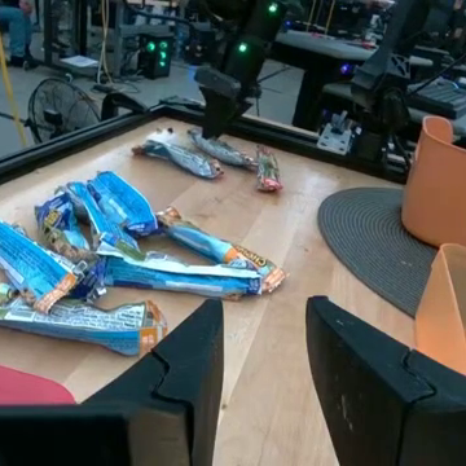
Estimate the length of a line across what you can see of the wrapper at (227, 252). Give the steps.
Real size: about 12.8 cm
Endpoints: (158, 213), (279, 283)
Apparent size = sqrt((279 - 158)^2 + (283 - 213)^2) = 140 px
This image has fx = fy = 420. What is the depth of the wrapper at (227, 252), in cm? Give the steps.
Distance = focal length * real size / apparent size = 420 * 12.8 / 140 = 38.4 cm
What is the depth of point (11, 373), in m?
0.17
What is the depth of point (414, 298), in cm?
38.2
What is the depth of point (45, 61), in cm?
347.8
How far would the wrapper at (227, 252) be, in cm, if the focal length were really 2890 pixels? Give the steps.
Distance = focal length * real size / apparent size = 2890 * 12.8 / 140 = 264.2 cm
